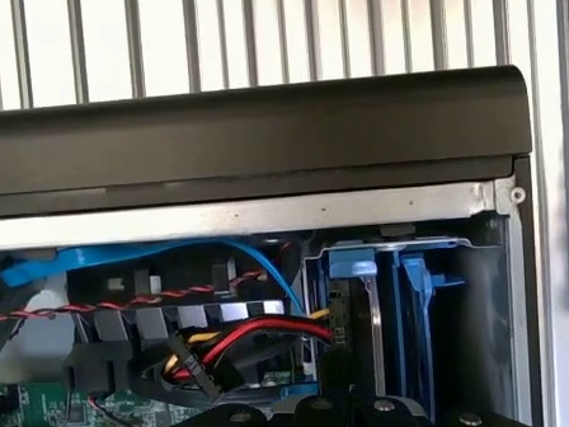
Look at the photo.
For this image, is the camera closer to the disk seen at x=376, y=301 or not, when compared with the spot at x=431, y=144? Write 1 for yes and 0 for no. 0
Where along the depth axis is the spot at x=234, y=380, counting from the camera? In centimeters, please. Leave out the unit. 15.1
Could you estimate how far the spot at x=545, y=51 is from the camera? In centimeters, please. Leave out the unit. 31.5
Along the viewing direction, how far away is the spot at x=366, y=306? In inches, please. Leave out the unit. 7.1
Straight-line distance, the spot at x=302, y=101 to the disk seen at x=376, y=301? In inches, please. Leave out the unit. 3.0
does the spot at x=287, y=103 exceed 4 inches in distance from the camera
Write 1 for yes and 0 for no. 1
